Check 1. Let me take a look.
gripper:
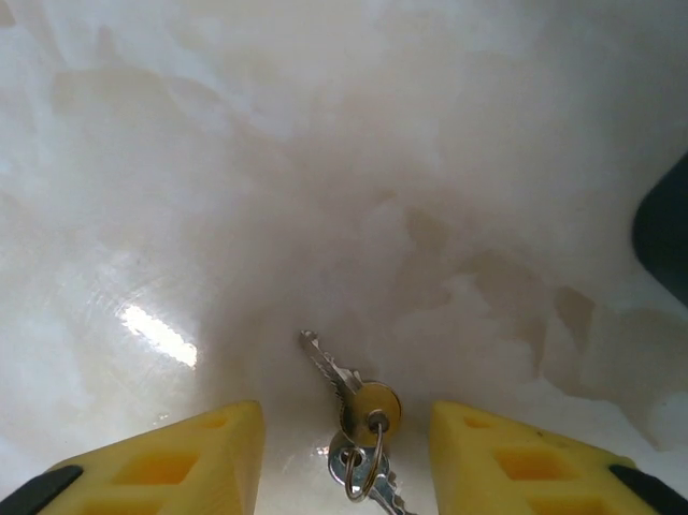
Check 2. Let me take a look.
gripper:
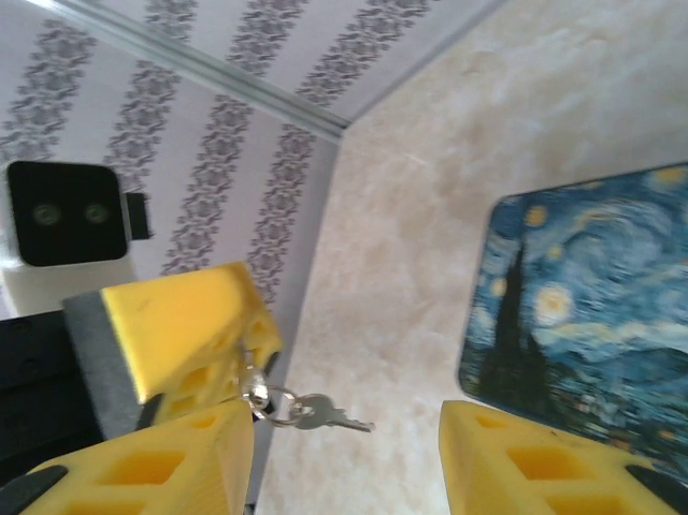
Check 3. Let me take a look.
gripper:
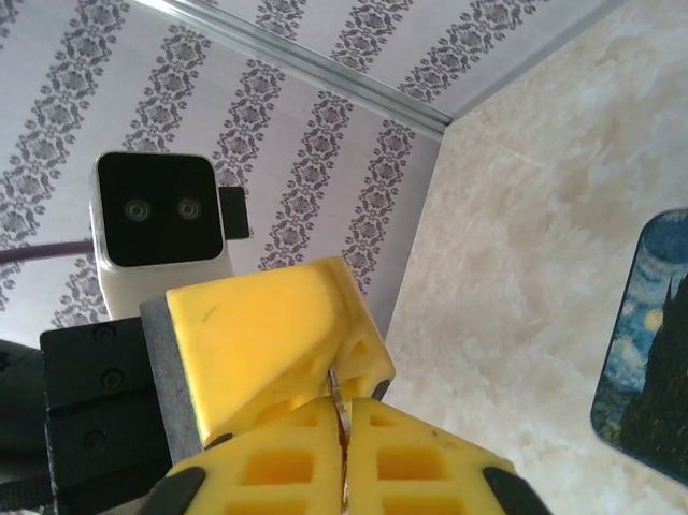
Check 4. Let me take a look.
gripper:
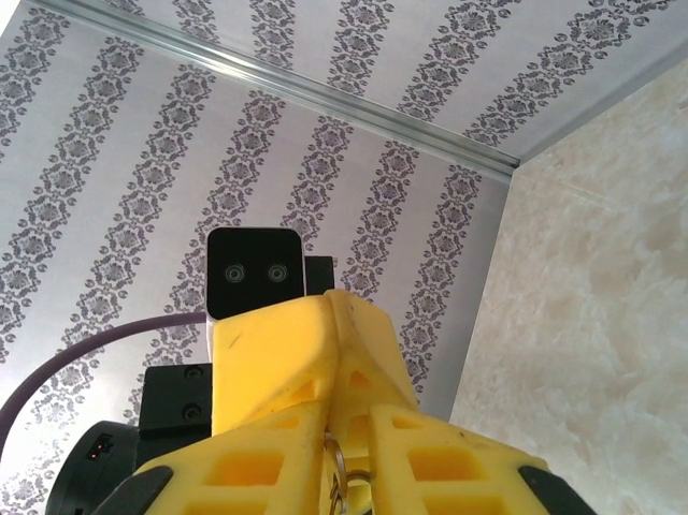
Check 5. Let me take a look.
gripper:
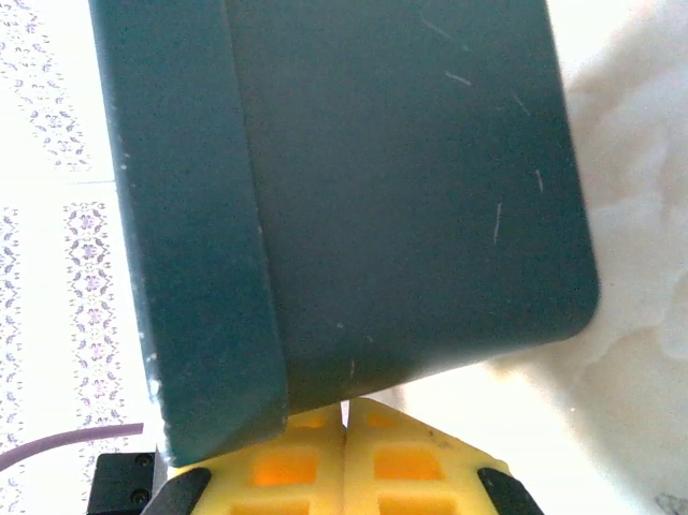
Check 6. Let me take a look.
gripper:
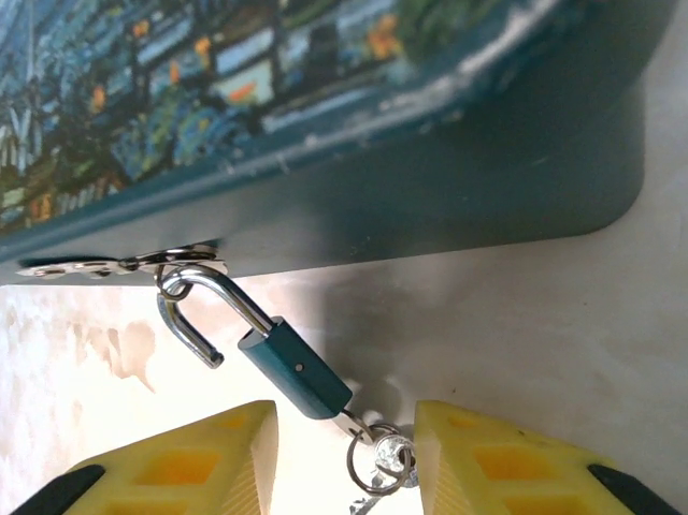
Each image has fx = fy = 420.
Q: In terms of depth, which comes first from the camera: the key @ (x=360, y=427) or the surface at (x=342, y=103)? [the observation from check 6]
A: In the depth comparison of the key @ (x=360, y=427) and the surface at (x=342, y=103), the closer one is the surface at (x=342, y=103).
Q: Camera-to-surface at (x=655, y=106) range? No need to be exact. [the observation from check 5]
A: The camera sees the surface at (x=655, y=106) at a depth of 0.06 m.
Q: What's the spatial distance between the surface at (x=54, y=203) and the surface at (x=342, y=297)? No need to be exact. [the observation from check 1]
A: The surface at (x=54, y=203) and the surface at (x=342, y=297) are 0.06 m apart.
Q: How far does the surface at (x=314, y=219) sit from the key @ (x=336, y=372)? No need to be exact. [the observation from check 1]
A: A string stretched from the key @ (x=336, y=372) to the surface at (x=314, y=219) would measure 0.03 m.
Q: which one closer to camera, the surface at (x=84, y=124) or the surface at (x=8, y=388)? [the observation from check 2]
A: Of the surface at (x=84, y=124) and the surface at (x=8, y=388), nearest the camera position is the surface at (x=8, y=388).
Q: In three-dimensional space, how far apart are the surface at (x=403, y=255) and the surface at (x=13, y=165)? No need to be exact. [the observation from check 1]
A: The distance separating the surface at (x=403, y=255) and the surface at (x=13, y=165) is roughly 0.08 m.
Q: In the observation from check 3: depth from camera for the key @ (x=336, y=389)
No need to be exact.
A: The key @ (x=336, y=389) appears at a camera distance of 0.09 m.
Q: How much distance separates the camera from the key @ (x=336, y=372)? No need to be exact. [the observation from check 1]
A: Along the camera's viewing axis, the key @ (x=336, y=372) is 0.09 m out.
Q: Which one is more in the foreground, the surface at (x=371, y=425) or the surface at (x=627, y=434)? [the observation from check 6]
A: Comparing the surface at (x=371, y=425) and the surface at (x=627, y=434), the smaller distance from the camera belongs to the surface at (x=627, y=434).
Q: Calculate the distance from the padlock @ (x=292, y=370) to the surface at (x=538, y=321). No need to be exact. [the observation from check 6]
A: Measured point to point, the padlock @ (x=292, y=370) and the surface at (x=538, y=321) are 0.05 m apart.
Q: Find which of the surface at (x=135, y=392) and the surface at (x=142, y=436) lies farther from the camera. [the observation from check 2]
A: Of the surface at (x=135, y=392) and the surface at (x=142, y=436), the one with the larger depth is the surface at (x=135, y=392).
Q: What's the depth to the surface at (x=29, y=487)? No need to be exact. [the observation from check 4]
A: The range from the camera to the surface at (x=29, y=487) is 0.66 m.
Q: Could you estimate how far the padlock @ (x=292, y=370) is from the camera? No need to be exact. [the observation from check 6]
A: Along the camera's viewing axis, the padlock @ (x=292, y=370) is 0.09 m out.
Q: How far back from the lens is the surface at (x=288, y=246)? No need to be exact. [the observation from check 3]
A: The depth of the surface at (x=288, y=246) is 0.75 m.
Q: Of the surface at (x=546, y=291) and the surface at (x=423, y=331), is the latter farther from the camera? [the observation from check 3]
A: Yes
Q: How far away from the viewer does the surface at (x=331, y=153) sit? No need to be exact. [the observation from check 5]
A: The camera is separated from the surface at (x=331, y=153) by 0.06 m.
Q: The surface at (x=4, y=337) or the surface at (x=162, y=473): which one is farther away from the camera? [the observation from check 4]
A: Of the pair the surface at (x=4, y=337) and the surface at (x=162, y=473), the one farther out is the surface at (x=4, y=337).
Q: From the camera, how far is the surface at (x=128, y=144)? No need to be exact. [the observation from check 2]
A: The distance from the camera to the surface at (x=128, y=144) is 0.70 m.
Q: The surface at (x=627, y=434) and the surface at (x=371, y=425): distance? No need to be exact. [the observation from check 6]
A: The real-world distance between the surface at (x=627, y=434) and the surface at (x=371, y=425) is approximately 0.06 m.
